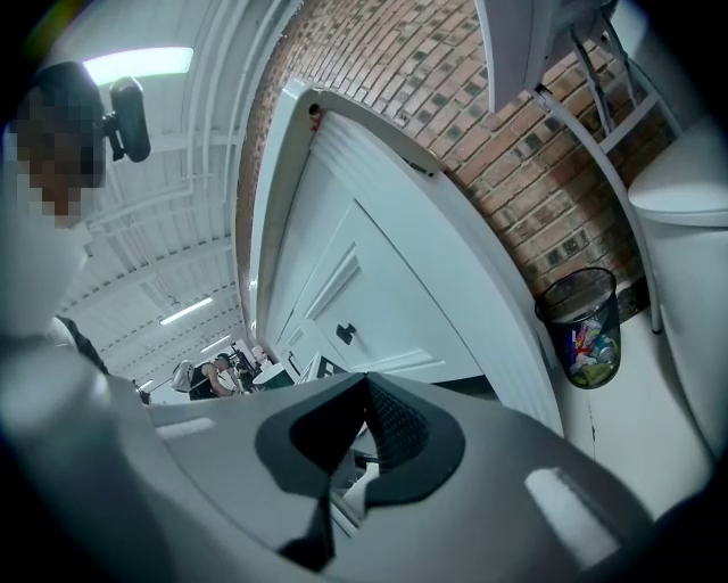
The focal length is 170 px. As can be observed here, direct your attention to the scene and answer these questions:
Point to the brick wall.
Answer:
[455, 101]

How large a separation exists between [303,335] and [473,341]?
0.380 metres

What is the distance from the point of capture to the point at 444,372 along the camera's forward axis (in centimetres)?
17.4

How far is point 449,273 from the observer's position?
131 millimetres

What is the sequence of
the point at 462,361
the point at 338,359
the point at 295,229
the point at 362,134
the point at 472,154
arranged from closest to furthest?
the point at 362,134 < the point at 462,361 < the point at 295,229 < the point at 338,359 < the point at 472,154

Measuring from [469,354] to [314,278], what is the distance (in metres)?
0.228

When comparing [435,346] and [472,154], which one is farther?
[472,154]

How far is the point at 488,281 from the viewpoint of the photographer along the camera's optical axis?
11.3 centimetres

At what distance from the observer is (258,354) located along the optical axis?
3.389m

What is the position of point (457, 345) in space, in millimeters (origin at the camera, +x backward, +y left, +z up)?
(-152, -90, -55)

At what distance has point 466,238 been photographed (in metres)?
0.121

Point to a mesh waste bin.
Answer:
[581, 328]

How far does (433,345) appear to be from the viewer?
0.171 metres

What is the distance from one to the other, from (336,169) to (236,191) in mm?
2348

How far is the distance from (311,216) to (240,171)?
6.753ft

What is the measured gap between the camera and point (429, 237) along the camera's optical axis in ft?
0.426

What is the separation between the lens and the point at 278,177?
17.9 cm

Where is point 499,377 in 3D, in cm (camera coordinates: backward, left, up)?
(-13.1, -13.0, -8.5)

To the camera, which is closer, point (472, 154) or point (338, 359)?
point (338, 359)
